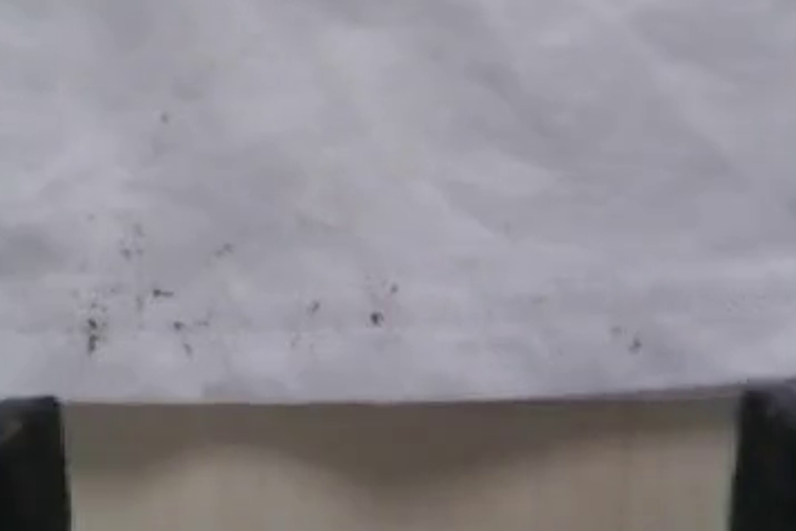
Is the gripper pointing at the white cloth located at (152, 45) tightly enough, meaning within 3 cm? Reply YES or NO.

NO

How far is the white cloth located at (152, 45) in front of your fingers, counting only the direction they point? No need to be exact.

9 cm

